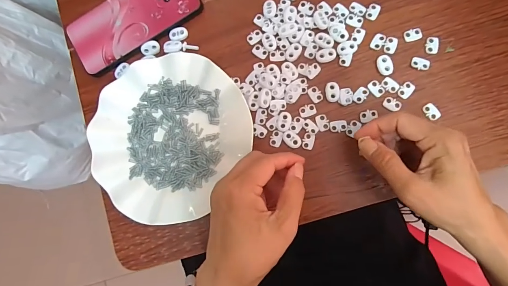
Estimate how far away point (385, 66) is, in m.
0.325
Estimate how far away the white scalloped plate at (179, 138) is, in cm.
33.5
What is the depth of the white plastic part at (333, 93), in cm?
33.1
